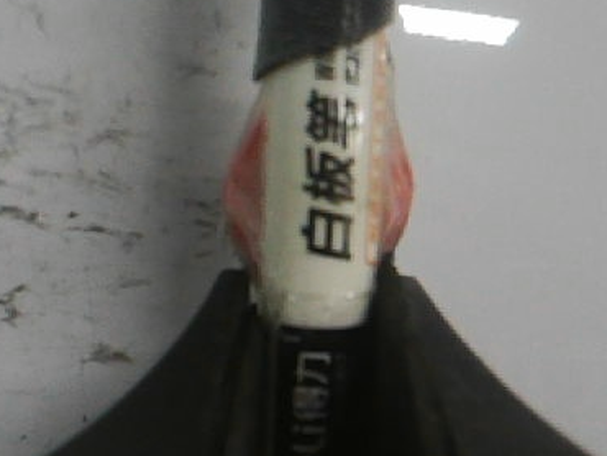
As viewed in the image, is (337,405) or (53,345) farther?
(53,345)

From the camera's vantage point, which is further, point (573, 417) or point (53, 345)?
point (573, 417)

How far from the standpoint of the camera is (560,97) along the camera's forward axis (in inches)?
5.97

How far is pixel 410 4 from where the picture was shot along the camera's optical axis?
0.469ft

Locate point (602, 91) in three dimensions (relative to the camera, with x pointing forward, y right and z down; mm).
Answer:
(153, 58, -26)

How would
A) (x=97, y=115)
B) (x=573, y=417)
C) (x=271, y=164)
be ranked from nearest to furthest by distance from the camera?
1. (x=271, y=164)
2. (x=97, y=115)
3. (x=573, y=417)

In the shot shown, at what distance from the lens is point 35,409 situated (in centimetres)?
14.8

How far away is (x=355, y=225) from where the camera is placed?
0.107 m

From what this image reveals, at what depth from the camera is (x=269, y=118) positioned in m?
0.107

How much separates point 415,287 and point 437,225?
0.134ft

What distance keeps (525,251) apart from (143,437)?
0.100 meters

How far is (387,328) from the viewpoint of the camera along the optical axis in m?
0.105

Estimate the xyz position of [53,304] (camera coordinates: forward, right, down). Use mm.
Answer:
(143, -43, 13)

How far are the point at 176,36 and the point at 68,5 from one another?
18 millimetres

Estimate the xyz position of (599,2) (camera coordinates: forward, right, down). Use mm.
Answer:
(148, 56, -43)

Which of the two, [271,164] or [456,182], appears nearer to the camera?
[271,164]

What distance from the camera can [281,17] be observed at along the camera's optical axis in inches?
4.07

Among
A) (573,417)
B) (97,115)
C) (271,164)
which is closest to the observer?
(271,164)

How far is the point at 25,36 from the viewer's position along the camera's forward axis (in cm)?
13.3

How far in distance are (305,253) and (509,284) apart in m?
0.066

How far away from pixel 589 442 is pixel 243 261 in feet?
0.304

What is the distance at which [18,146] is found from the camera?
0.448ft

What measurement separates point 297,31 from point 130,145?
47 millimetres
